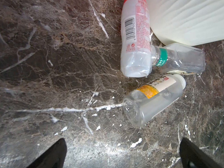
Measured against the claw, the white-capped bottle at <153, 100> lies right.
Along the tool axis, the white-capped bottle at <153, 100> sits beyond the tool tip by 9.8 cm.
